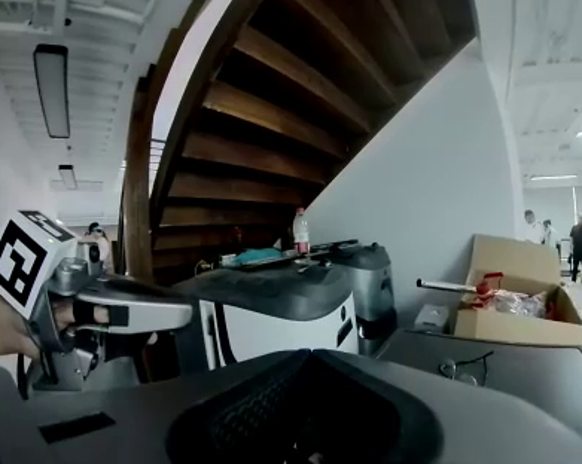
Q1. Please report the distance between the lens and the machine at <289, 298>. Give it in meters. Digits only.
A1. 0.606

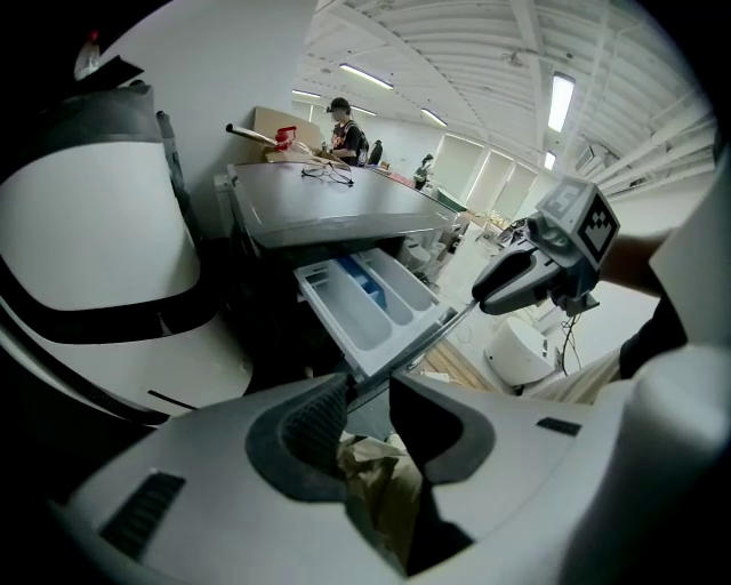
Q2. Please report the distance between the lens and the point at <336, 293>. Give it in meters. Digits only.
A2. 0.179

